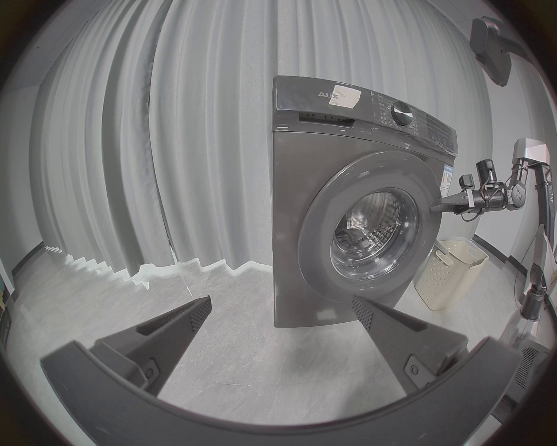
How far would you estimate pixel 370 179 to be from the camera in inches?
12.79

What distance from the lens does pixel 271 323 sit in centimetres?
60.9

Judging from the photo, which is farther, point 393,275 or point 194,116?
point 194,116

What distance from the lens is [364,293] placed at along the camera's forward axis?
490mm

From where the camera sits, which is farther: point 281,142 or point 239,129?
point 239,129

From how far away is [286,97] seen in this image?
9.52 inches

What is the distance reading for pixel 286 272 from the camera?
0.429 m

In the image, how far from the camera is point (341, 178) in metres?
0.317

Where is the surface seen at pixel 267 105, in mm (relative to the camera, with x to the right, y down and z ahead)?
(-44, -578, 629)

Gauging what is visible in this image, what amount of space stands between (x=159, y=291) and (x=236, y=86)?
4.004 ft

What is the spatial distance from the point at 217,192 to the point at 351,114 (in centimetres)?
73.9

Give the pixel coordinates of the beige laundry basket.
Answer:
[449,272]

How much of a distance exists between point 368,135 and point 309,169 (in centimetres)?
15.9

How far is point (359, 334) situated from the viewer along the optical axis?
52.8cm

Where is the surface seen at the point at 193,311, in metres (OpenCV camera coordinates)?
(-0.050, 0.054, 0.076)

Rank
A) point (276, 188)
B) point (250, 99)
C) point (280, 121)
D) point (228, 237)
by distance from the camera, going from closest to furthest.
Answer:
1. point (280, 121)
2. point (276, 188)
3. point (250, 99)
4. point (228, 237)

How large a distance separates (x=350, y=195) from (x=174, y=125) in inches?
36.16

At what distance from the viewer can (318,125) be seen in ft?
0.885
